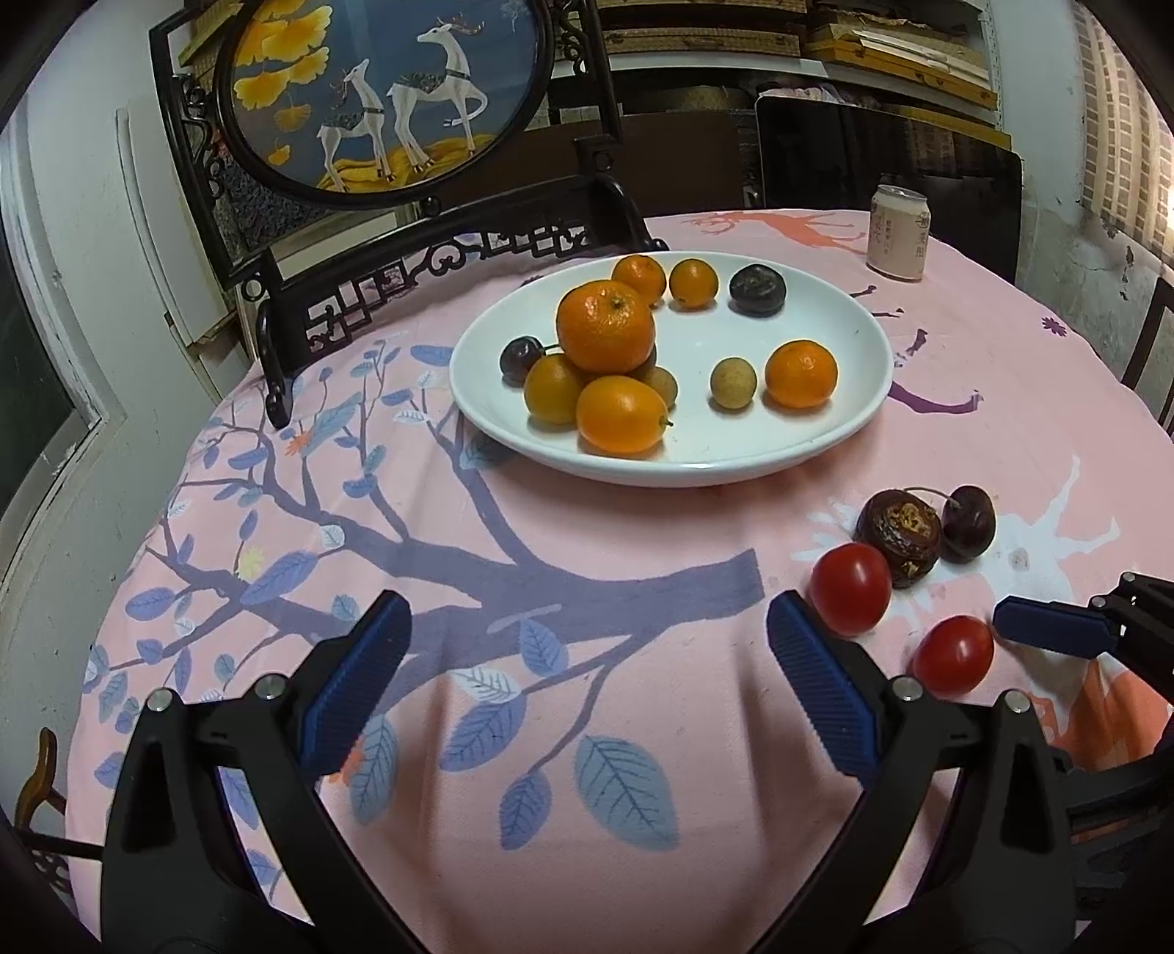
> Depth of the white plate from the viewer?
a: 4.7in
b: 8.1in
b
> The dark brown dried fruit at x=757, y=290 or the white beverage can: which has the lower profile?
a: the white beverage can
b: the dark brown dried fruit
b
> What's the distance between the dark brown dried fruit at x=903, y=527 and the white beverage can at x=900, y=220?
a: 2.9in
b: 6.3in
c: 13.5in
c
